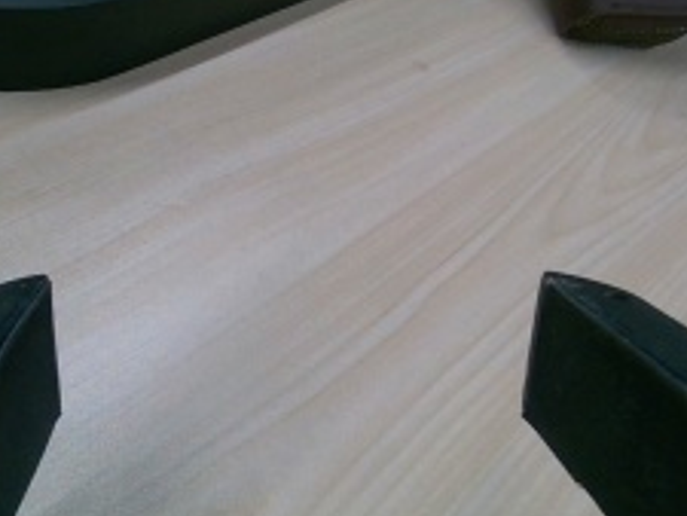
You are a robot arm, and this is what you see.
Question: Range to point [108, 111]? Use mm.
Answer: 194 mm

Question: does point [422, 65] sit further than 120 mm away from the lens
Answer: yes

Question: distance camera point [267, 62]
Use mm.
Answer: 234 mm

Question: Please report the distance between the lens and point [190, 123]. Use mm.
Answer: 204 mm

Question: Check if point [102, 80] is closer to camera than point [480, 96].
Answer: yes

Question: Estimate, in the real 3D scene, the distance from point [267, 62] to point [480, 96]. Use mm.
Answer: 87 mm

